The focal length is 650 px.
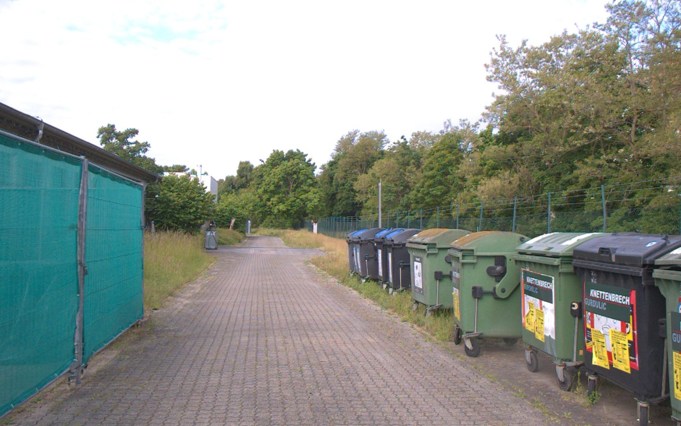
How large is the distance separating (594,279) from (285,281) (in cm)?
1358

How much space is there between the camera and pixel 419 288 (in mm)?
10784

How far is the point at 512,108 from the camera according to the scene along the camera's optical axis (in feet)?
159

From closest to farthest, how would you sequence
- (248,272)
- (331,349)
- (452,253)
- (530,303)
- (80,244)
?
(80,244), (530,303), (331,349), (452,253), (248,272)

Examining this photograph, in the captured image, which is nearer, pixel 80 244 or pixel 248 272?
pixel 80 244

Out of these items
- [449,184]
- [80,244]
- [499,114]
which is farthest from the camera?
[449,184]

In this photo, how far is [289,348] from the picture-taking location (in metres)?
7.73

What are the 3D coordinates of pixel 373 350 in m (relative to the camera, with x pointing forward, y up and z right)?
(8.10, -1.62, 0.40)

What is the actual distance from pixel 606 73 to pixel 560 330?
115 ft

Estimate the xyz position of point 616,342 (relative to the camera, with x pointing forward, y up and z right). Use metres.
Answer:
(5.32, -1.00, 2.25)

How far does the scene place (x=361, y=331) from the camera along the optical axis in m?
9.44

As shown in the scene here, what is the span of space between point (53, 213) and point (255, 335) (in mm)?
4239

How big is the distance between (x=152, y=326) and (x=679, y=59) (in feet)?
98.7

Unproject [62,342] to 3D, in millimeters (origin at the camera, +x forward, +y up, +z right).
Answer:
(5491, -1036, -2324)

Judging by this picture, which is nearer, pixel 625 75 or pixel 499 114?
pixel 625 75

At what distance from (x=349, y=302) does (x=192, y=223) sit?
23618 mm

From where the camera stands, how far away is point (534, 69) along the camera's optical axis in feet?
153

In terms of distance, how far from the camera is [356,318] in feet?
35.7

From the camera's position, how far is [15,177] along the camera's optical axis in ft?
14.6

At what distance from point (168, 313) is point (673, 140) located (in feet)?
74.5

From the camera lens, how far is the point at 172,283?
15.4m

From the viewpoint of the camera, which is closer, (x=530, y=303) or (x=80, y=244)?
(x=80, y=244)

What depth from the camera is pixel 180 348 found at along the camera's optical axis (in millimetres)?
7833
